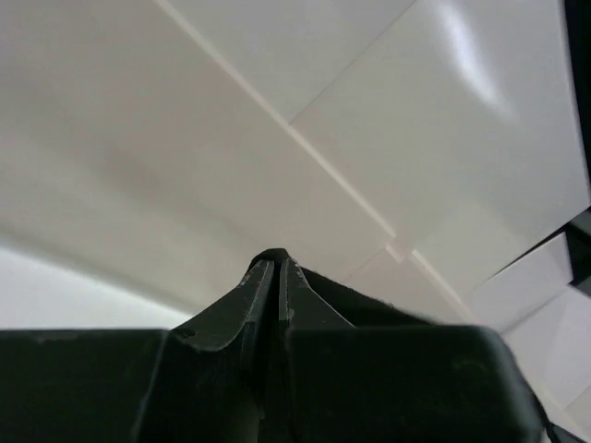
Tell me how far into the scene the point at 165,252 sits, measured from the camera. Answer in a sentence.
The point at 165,252 sits about 0.854 m away.
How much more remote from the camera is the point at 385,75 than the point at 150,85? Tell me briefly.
About 0.143 m.
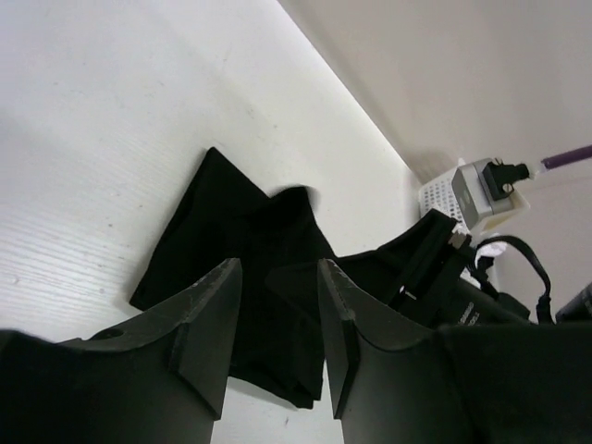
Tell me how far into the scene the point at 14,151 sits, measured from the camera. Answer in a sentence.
The point at 14,151 sits about 0.216 m away.
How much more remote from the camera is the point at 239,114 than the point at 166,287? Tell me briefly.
About 0.115 m.
